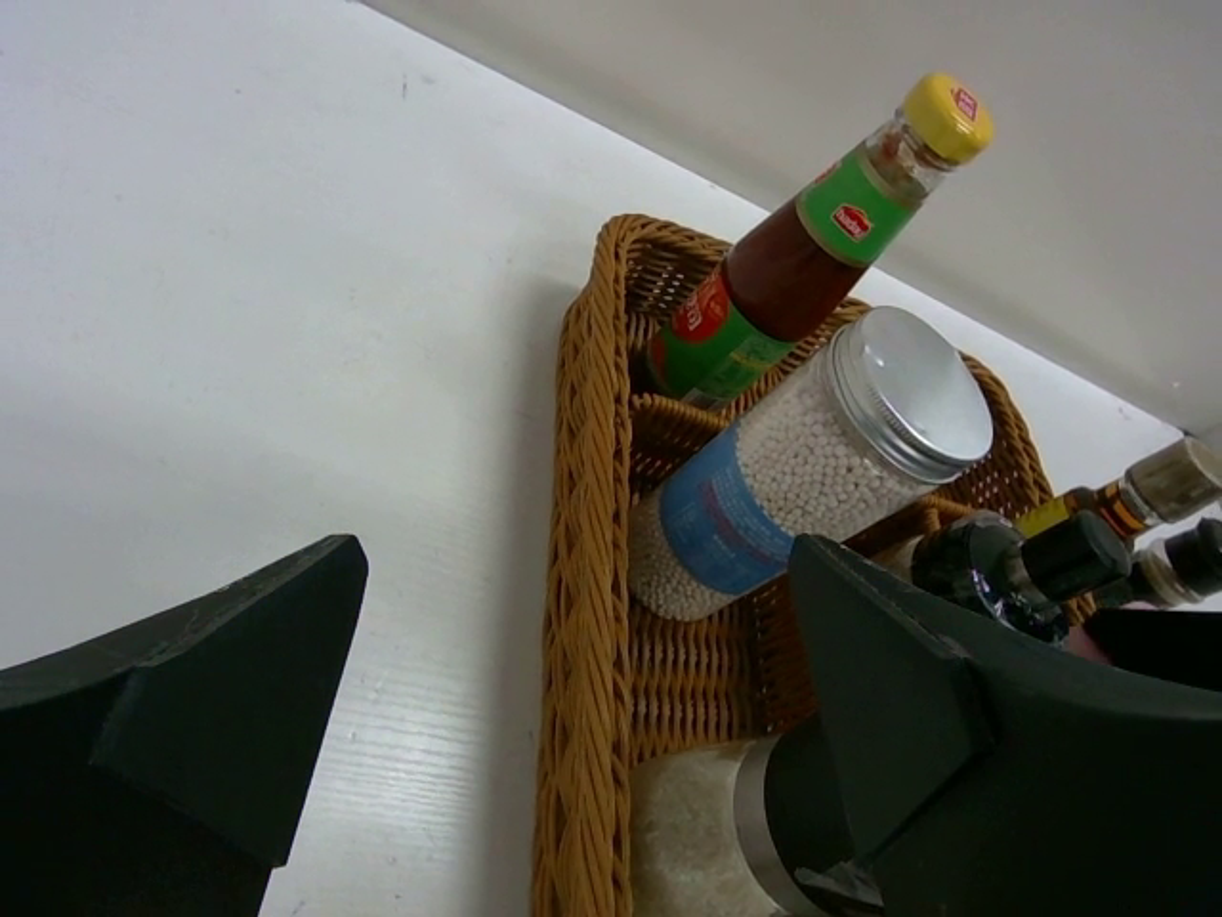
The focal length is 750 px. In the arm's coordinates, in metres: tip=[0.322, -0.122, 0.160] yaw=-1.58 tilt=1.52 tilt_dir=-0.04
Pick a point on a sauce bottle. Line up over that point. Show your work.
Sauce bottle: pixel (787, 276)
Going straight down, the gripper lands at: (379, 740)
Offset right in the image ≈ 0.104 m
Offset up in the image ≈ 0.168 m
Image right, in the arm's axes = (cos(yaw), sin(yaw)) = (cos(-1.58), sin(-1.58)) = (-0.009, -1.000)
Image up, in the arm's axes = (-sin(yaw), cos(yaw)) = (1.000, -0.009)
Move = offset right × image right + offset up × image up = 0.104 × (-0.009, -1.000) + 0.168 × (1.000, -0.009) = (0.167, -0.106) m
Goal = tip + move = (0.322, -0.122) + (0.167, -0.106) = (0.489, -0.228) m
Length of the move = √(0.167² + (-0.106)²) = 0.198 m
Already lined up (within 0.02 m)? 0.198 ≥ 0.02, so no
